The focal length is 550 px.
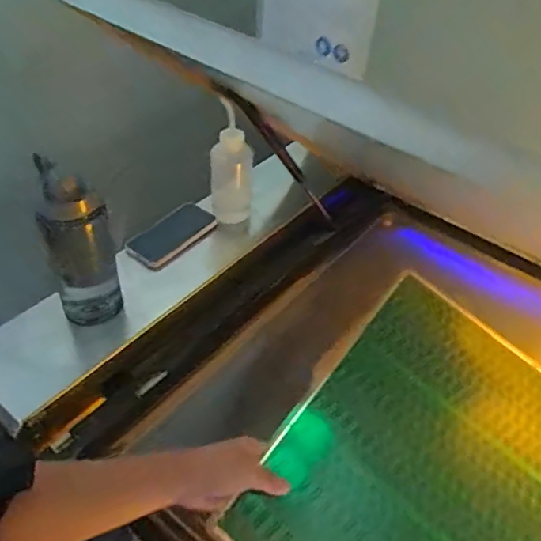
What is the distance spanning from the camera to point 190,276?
0.89m

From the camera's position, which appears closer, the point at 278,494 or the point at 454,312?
the point at 278,494

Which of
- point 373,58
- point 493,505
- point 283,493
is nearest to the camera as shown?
point 283,493

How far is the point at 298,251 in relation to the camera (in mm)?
974

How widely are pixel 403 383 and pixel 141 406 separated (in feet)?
1.18

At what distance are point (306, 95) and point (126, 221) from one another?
2.538 feet

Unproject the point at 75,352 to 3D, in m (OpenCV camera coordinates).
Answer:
(-0.286, 0.120, 0.808)

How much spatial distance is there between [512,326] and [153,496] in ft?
2.85

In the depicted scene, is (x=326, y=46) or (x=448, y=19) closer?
(x=448, y=19)

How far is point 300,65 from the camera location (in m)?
0.88

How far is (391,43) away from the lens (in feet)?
2.63

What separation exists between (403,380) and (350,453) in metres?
0.13

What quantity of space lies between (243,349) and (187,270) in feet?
0.53

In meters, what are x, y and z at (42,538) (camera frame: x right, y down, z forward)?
(-0.201, 0.236, 0.486)

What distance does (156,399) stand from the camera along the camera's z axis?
0.77m

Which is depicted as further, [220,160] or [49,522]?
[220,160]

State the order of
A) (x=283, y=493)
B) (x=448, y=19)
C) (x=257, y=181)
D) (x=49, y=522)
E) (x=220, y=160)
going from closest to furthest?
(x=49, y=522) < (x=283, y=493) < (x=448, y=19) < (x=220, y=160) < (x=257, y=181)

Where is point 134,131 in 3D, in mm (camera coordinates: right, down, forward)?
(-300, -305, 1211)

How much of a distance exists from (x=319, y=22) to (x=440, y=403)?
581 mm

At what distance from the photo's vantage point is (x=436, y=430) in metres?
0.69

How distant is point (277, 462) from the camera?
0.61 meters

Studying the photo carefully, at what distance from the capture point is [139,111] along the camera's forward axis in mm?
1124

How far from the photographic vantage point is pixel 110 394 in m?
0.82
